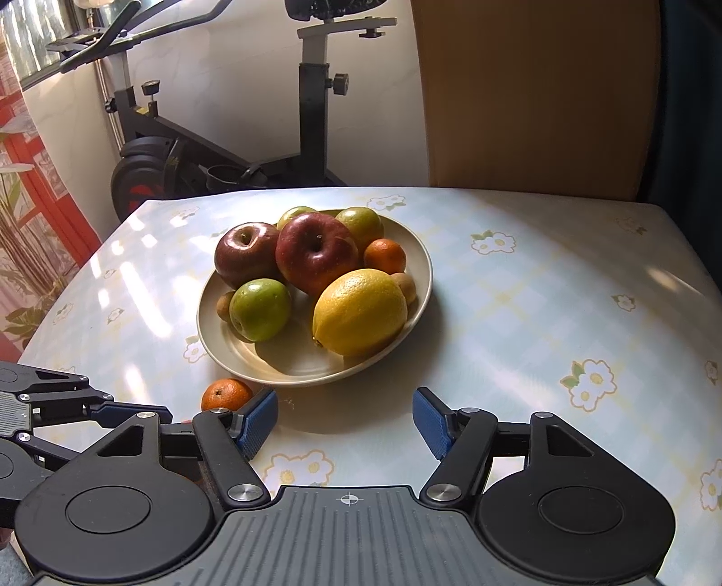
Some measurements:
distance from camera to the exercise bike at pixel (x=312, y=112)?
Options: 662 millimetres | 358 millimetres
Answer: 662 millimetres
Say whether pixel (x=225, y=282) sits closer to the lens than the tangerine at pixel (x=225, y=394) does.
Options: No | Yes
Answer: No
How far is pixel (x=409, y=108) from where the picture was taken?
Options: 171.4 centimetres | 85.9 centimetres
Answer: 85.9 centimetres
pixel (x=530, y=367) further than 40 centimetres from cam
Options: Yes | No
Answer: No
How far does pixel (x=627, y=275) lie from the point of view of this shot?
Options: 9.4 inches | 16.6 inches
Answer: 9.4 inches
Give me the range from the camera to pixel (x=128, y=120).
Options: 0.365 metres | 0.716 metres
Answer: 0.716 metres
